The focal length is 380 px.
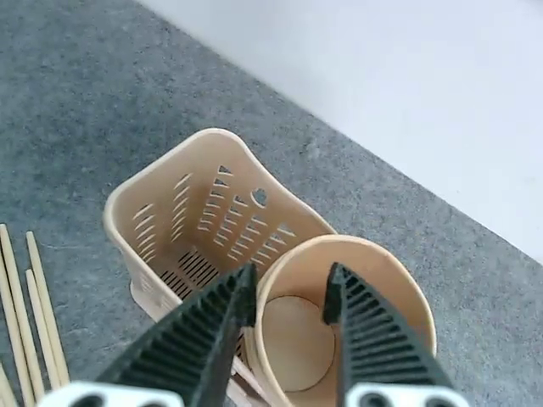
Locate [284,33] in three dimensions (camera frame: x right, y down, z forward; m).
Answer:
(0.003, -0.158, 0.354)

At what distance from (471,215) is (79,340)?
1.291 ft

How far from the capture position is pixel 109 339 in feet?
0.904

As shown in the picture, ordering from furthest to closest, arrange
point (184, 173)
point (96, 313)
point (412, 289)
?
point (96, 313) → point (184, 173) → point (412, 289)

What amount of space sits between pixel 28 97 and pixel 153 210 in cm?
21.3

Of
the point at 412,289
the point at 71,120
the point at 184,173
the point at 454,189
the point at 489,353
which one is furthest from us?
the point at 454,189

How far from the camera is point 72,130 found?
32.7 cm

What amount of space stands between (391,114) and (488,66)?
0.310 feet

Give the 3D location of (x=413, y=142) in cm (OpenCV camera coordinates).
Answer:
(13.2, -6.2, 38.3)

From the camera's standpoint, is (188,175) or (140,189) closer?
(140,189)

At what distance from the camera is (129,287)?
29.3cm

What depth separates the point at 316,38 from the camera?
343 mm

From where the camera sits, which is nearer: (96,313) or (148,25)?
(96,313)

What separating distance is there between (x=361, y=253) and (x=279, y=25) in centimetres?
26.1

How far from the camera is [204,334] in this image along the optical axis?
0.095 metres

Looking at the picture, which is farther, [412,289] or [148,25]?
[148,25]

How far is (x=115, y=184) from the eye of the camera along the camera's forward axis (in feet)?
1.051

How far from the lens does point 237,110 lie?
0.387 metres

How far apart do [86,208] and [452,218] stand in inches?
14.19

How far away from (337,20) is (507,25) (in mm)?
127

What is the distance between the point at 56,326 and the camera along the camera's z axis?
26.8cm

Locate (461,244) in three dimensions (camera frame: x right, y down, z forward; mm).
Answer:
(192, 43, 408)

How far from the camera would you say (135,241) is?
218 millimetres
